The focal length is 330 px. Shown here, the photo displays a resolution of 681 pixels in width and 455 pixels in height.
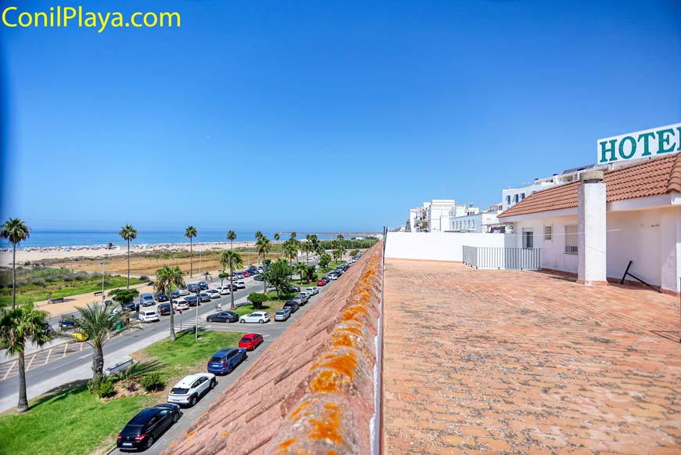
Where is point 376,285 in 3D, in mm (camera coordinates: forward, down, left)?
(3859, 683, -425)

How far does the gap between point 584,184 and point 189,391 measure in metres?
20.9

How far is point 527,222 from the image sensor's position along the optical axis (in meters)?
15.8

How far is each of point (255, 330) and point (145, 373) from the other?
11.4m

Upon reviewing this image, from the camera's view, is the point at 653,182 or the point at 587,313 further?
the point at 653,182

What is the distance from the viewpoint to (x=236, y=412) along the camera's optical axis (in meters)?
2.03

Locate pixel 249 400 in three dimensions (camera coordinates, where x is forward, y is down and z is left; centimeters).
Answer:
(206, 109, 57)

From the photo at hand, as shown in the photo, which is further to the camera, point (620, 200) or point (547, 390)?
point (620, 200)

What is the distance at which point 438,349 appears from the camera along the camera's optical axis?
366 centimetres

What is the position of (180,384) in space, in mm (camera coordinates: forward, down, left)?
(19016, 9144, 9326)

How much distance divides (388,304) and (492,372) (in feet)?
9.99

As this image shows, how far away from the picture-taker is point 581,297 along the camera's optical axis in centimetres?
681

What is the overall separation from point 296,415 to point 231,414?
1272 millimetres

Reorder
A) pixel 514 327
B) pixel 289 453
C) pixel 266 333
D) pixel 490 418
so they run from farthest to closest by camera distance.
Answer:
pixel 266 333 > pixel 514 327 > pixel 490 418 > pixel 289 453

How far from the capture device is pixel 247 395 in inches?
88.1

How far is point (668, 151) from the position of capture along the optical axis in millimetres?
15461

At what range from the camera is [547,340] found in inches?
156

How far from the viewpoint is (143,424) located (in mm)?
14859

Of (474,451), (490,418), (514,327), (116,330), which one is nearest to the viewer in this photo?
(474,451)

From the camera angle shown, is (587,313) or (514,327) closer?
(514,327)

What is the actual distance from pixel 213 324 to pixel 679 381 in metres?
37.2

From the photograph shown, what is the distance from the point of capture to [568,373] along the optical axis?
302 centimetres

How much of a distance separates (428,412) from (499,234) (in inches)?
681
